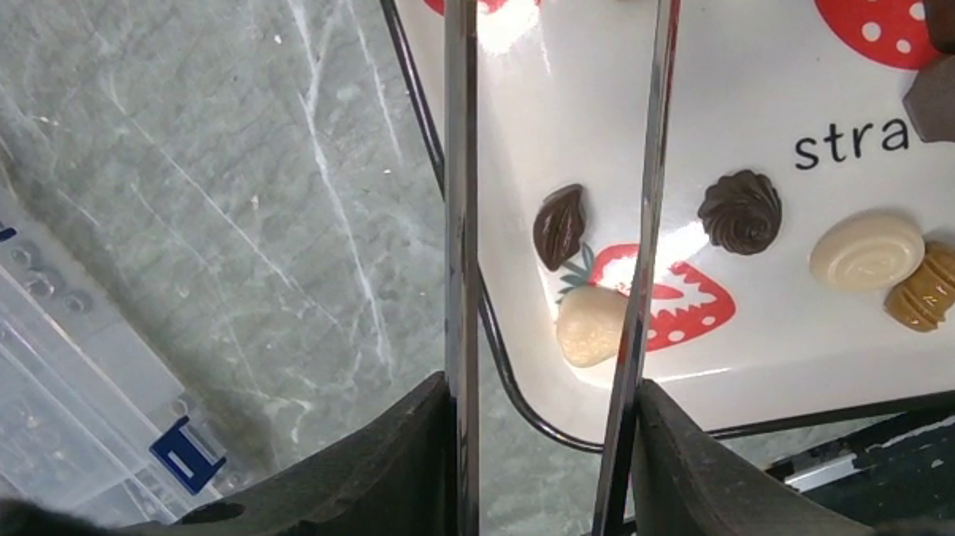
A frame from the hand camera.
Input: What would you say the width of the chocolate seen at <741, 205> is, in cm? Leave out the unit.
Output: 2.7
Input: At what distance from the camera does the chocolate seen at <741, 205> appear, in cm? Leave out the unit.
Output: 23.5
